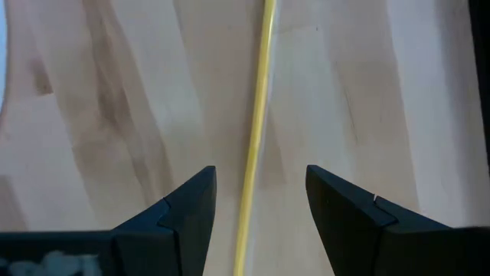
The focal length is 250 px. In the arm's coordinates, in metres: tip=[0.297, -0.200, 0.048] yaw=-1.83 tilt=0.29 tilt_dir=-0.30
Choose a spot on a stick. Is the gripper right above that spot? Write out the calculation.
Stick: at (257, 122)
Spot straight below the gripper: (258, 159)
Gap right in the image ≈ -0.001 m
Gap up in the image ≈ 0.024 m
Image right, in the arm's axes = (cos(yaw), sin(yaw)) = (cos(-1.83), sin(-1.83)) = (-0.256, -0.967)
Image up, in the arm's axes = (-sin(yaw), cos(yaw)) = (0.967, -0.256)
Move = gap right * image right + gap up * image up = -0.001 * (-0.256, -0.967) + 0.024 * (0.967, -0.256) = (0.023, -0.005) m
Goal = tip + move = (0.297, -0.200) + (0.023, -0.005) = (0.320, -0.205) m
Distance to move = sqrt(0.023^2 + (-0.005)^2) = 0.024 m
Lined up (within 0.02 m)? 0.024 >= 0.02, so no
